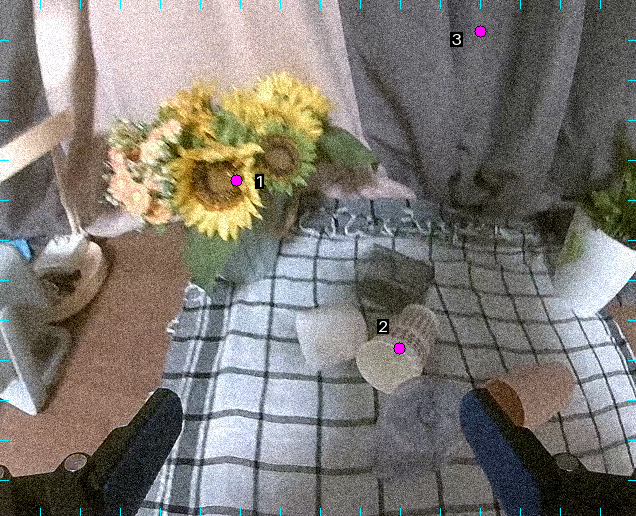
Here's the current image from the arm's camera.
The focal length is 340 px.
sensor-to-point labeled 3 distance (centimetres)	34.1
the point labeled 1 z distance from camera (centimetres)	29.3
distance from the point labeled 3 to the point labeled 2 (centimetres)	42.1
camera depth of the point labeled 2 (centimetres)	30.9
